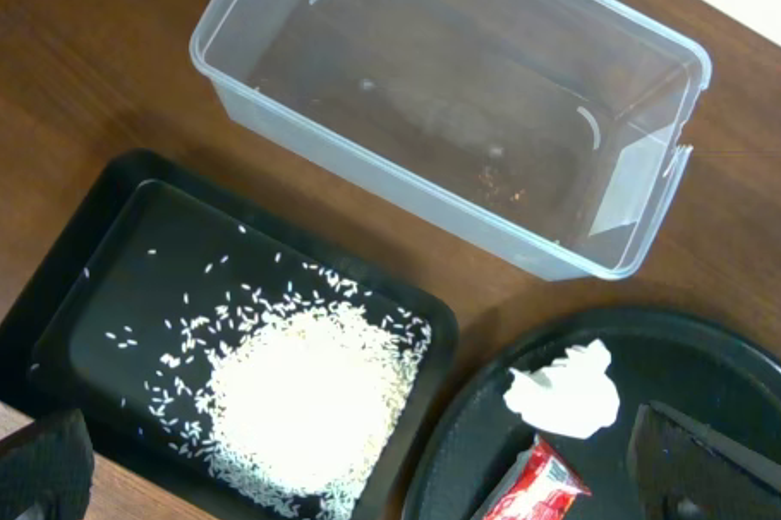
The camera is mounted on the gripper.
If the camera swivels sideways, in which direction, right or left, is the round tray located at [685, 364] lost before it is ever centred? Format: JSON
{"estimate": "left"}
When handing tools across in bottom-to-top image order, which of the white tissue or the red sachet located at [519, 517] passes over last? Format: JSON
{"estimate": "the white tissue"}
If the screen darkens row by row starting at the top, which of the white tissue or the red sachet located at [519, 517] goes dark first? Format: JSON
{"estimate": "the white tissue"}
